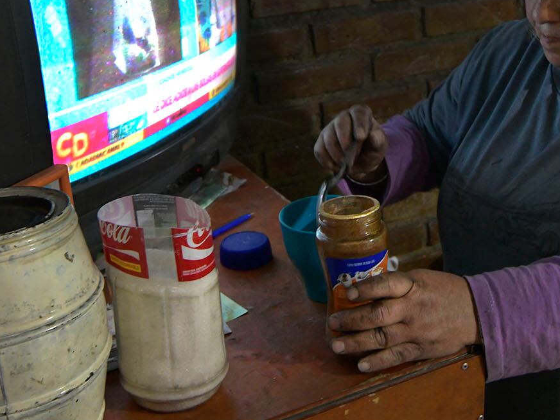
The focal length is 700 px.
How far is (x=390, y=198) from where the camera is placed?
128 cm

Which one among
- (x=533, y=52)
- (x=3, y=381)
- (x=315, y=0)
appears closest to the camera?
(x=3, y=381)

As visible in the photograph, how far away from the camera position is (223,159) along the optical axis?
4.54 ft

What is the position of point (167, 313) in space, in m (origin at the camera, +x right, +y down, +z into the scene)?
(-0.11, 0.10, 0.68)

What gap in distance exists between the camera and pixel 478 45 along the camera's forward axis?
1.31 metres

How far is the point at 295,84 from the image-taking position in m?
1.68

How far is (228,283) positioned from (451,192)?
0.46 metres

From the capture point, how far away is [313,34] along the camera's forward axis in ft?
5.44

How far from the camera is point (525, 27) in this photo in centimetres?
122

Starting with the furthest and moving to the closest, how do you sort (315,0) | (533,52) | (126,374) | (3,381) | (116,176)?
1. (315,0)
2. (533,52)
3. (116,176)
4. (126,374)
5. (3,381)

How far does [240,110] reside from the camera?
1649 millimetres

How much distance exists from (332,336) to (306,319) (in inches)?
3.1

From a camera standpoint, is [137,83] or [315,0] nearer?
[137,83]

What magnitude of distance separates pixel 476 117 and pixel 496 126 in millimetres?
59

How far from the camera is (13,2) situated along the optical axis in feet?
2.36

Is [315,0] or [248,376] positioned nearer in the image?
[248,376]

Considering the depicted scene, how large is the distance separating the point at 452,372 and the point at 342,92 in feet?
3.57

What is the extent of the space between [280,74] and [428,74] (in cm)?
45

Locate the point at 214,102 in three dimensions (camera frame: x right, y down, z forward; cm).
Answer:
(-12, -19, 122)

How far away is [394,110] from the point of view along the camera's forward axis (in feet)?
6.01

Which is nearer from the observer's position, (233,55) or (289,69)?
(233,55)

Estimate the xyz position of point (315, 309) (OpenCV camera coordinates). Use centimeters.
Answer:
(4, 12, 88)

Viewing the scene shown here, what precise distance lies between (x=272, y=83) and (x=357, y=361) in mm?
1011
